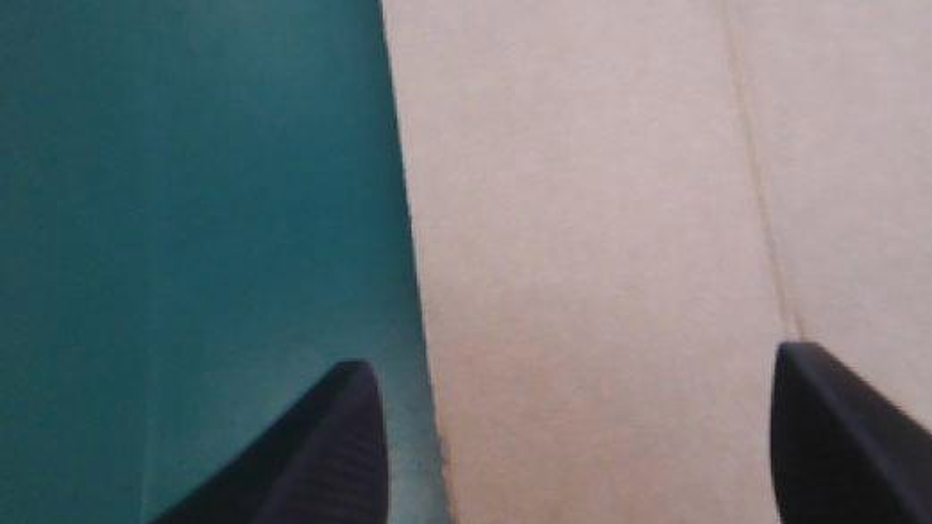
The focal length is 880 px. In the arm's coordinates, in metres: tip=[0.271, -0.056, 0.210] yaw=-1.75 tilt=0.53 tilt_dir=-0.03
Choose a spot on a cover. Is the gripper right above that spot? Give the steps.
Cover: at (177, 122)
Where the gripper would land: (615, 368)
Gap right in the image ≈ -0.141 m
Gap up in the image ≈ 0.082 m
Image right, in the arm's axes = (cos(yaw), sin(yaw)) = (cos(-1.75), sin(-1.75)) = (-0.178, -0.984)
Image up, in the arm's axes = (-sin(yaw), cos(yaw)) = (0.984, -0.178)
Move = gap right × image right + gap up × image up = -0.141 × (-0.178, -0.984) + 0.082 × (0.984, -0.178) = (0.106, 0.124) m
Target = tip + move = (0.271, -0.056) + (0.106, 0.124) = (0.377, 0.068) m
Length of the move = √(0.106² + 0.124²) = 0.163 m
Lined up (within 0.02 m)? 0.163 ≥ 0.02, so no
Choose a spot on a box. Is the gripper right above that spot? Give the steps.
Box: at (591, 247)
Where the gripper would land: (615, 368)
Gap right in the image ≈ -0.005 m
Gap up in the image ≈ 0.035 m
Image right, in the arm's axes = (cos(yaw), sin(yaw)) = (cos(-1.75), sin(-1.75)) = (-0.178, -0.984)
Image up, in the arm's axes = (-sin(yaw), cos(yaw)) = (0.984, -0.178)
Move = gap right × image right + gap up × image up = -0.005 × (-0.178, -0.984) + 0.035 × (0.984, -0.178) = (0.035, -0.001) m
Target = tip + move = (0.271, -0.056) + (0.035, -0.001) = (0.306, -0.057) m
Length of the move = √(0.035² + (-0.001)²) = 0.035 m
Lined up (within 0.02 m)? 0.035 ≥ 0.02, so no
